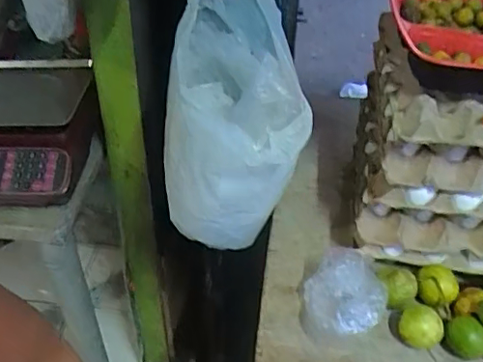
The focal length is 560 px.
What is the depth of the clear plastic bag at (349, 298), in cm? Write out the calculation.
Endpoints: (341, 247), (341, 338)
Real span ≈ 9.8 cm
Apparent span = 338 − 247 = 91 px
Distance from the camera = focal length × real span ÷ apparent span = 560 × 9.8 ÷ 91 = 60.3 cm
